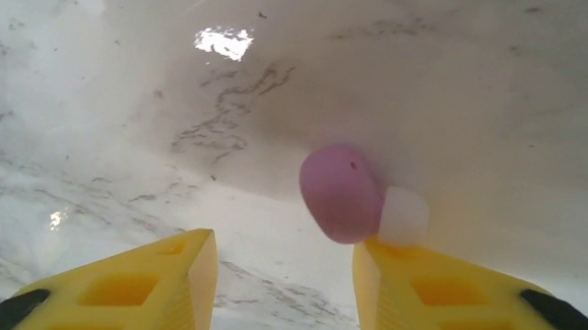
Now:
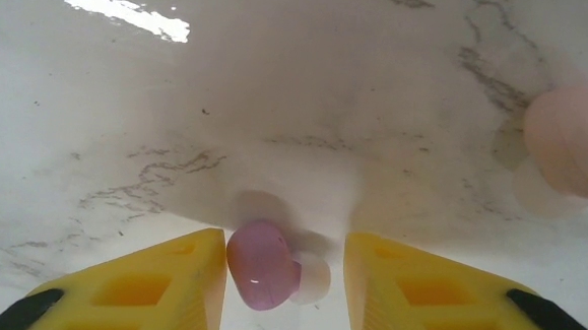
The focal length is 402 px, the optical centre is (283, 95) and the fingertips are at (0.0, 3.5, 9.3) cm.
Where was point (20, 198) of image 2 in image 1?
[125, 148]
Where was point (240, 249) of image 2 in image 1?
[312, 177]
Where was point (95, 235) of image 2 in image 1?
[192, 182]
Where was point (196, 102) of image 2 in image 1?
[251, 5]
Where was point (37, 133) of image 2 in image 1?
[124, 75]
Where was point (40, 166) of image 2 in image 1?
[133, 109]
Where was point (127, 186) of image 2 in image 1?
[208, 121]
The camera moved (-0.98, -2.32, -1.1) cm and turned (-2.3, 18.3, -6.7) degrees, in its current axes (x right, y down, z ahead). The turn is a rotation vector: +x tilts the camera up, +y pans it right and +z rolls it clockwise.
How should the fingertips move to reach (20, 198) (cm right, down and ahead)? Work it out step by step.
Same point in image 1: (125, 148)
Lens distortion: small
Without the rotation = (125, 148) rotated by (2.3, -18.3, 6.7) degrees = (-56, 110)
Parallax in y = 110 - 198 = -88 px
Pixels from centre = 110 - 95 = 15 px
Depth = (focal length × move down - pixels from centre × move ahead) / parallax = (402 × (-2.32) - 15 × (-1.1)) / (-88) = (-932.64 - (-16.5)) / (-88) = -916.14 / (-88) = 10.4 cm
Right of the camera = (x - centre x) × depth / focal length = (20 - 283) × 10.4 / 402 = -6.8 cm
Down from the camera = (y - centre y) × depth / focal length = (198 - 95) × 10.4 / 402 = 2.7 cm
Offset = (right, down, depth) - fingertips = (-6.8, 2.7, 10.4) - (0.0, 3.5, 9.3) = (-6.8, -0.8, 1.1) cm
Between the fingers? no
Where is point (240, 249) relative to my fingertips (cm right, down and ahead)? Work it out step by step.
Same point in image 1: (312, 177)
Lens distortion: small
Without the rotation = (312, 177) rotated by (2.3, -18.3, 6.7) degrees = (173, 158)
Parallax in y = 158 - 249 = -91 px
Pixels from centre = 158 - 95 = 63 px
Depth = (focal length × move down - pixels from centre × move ahead) / parallax = (402 × (-2.32) - 63 × (-1.1)) / (-91) = (-932.64 - (-69.3)) / (-91) = -863.34 / (-91) = 9.5 cm
Right of the camera = (x - centre x) × depth / focal length = (240 - 283) × 9.5 / 402 = -1.0 cm
Down from the camera = (y - centre y) × depth / focal length = (249 - 95) × 9.5 / 402 = 3.6 cm
Offset = (right, down, depth) - fingertips = (-1.0, 3.6, 9.5) - (0.0, 3.5, 9.3) = (-1.0, 0.1, 0.2) cm
Between the fingers? yes
